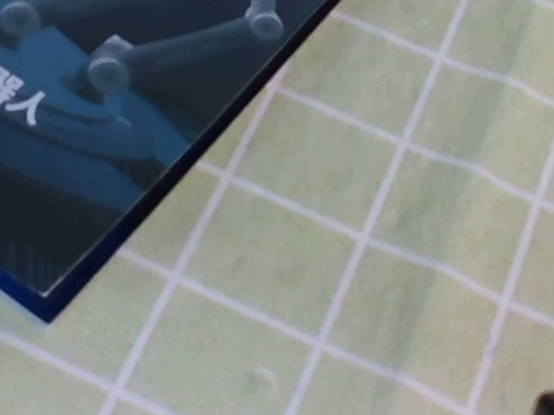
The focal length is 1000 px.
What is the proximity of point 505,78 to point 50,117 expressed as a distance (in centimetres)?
16.0

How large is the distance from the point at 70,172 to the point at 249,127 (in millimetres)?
63

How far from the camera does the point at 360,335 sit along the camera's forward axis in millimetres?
305

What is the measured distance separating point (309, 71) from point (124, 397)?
0.431 ft

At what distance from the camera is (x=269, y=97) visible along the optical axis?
33.8cm

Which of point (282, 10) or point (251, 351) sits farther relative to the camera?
point (282, 10)

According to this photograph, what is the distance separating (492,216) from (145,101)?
119mm

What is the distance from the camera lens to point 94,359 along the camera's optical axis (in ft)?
0.936

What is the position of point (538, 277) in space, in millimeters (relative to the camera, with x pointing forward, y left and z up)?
(325, -82, -22)

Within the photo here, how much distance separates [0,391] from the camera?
27.6cm

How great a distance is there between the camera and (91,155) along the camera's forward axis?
1.017 ft

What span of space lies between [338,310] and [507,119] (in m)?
0.097

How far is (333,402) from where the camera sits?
0.293 metres

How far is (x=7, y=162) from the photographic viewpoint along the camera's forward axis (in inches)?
11.91

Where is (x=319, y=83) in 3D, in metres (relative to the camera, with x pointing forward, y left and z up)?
(0.345, -0.014, 0.043)

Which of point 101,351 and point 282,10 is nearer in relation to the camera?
point 101,351

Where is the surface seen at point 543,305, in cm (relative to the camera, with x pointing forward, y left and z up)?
(32.1, -8.3, -3.1)

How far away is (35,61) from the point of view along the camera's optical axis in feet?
1.052

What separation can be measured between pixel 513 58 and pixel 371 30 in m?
0.052

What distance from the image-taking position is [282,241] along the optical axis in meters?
0.314
